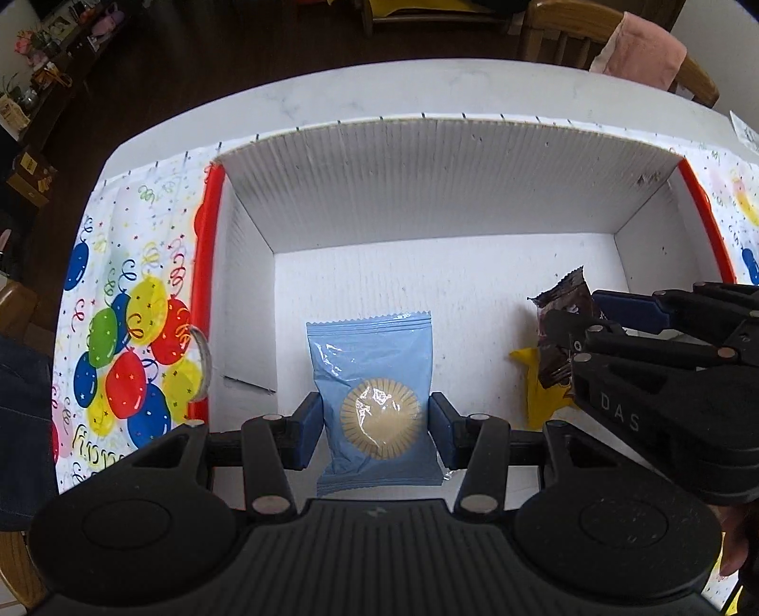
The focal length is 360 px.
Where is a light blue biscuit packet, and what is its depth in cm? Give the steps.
Location: (373, 366)
Opposite edges: (367, 319), (379, 485)
Span in pixels = sqrt((379 - 367)**2 + (485 - 319)**2) = 166 px
True span ~ 7.4 cm
Depth = focal length * true span / span in pixels = 360 * 7.4 / 166 = 16.0 cm
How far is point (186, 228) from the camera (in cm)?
26.3
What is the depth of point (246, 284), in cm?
18.7
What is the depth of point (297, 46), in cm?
139.8
